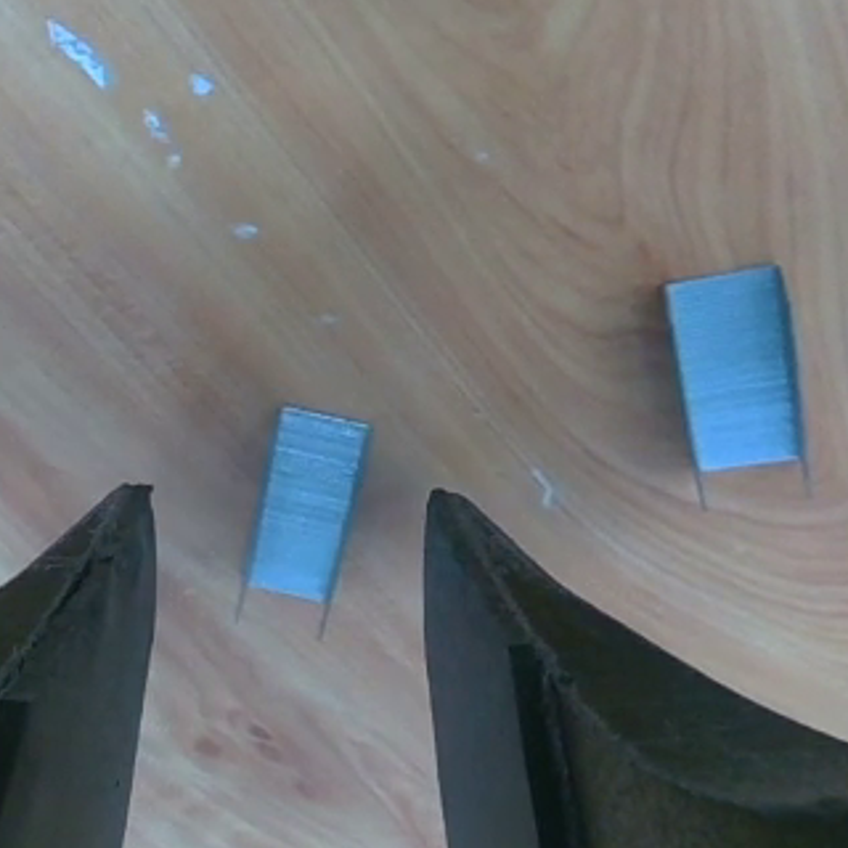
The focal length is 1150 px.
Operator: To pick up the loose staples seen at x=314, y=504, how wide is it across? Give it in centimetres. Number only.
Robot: 1.3
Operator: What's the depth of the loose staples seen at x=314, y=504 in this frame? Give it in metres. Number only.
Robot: 0.155
